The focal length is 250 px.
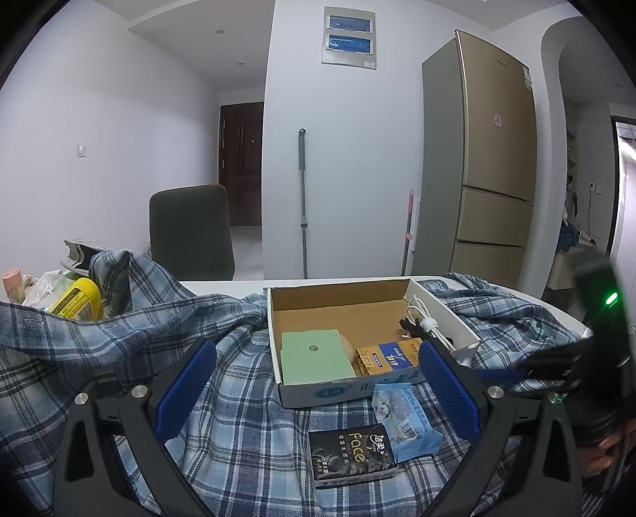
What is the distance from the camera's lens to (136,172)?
5.282 feet

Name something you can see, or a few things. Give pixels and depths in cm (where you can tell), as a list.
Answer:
- white cable (431,322)
- green card (314,355): 24.6 cm
- light blue tissue pack (409,420): 16.0 cm
- orange-and-blue packet (390,355): 25.9 cm

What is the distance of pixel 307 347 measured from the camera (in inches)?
10.22

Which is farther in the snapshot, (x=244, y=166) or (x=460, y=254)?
(x=244, y=166)

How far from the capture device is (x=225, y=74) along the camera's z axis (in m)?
2.484

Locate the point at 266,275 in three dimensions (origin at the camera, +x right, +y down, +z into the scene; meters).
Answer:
(-0.328, 0.041, 1.528)

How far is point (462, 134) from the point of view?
823mm

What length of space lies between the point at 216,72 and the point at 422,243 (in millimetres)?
3391

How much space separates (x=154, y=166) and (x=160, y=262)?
1.666 meters

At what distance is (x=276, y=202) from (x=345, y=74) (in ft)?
2.939

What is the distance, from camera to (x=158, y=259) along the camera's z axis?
904mm

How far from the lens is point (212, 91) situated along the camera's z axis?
2814 mm

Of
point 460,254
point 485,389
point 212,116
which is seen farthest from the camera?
point 212,116

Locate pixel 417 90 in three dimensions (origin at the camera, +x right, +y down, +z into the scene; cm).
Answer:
(61.5, -109.7, 111.3)

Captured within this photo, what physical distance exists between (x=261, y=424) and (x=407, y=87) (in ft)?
5.447

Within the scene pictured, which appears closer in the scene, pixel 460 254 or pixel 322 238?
pixel 460 254

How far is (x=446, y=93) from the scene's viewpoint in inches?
33.74

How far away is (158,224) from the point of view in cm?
82.8
